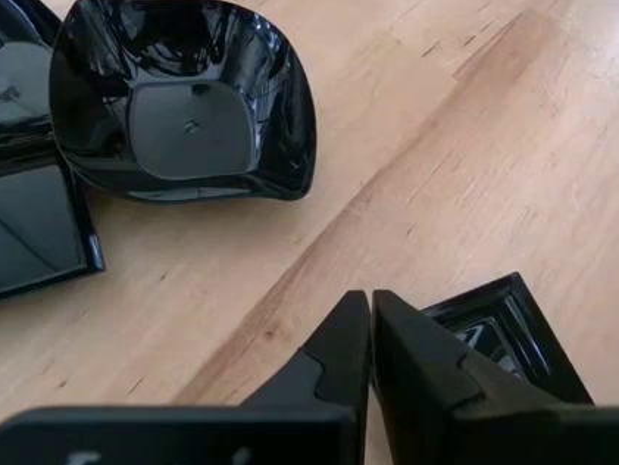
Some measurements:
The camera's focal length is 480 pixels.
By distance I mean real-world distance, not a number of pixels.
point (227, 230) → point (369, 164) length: 62 mm.
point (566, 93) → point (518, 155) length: 50 mm.
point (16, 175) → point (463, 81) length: 184 mm.
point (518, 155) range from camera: 199 mm.
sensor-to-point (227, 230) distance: 169 mm.
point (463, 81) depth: 214 mm.
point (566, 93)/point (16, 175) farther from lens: Point (566, 93).
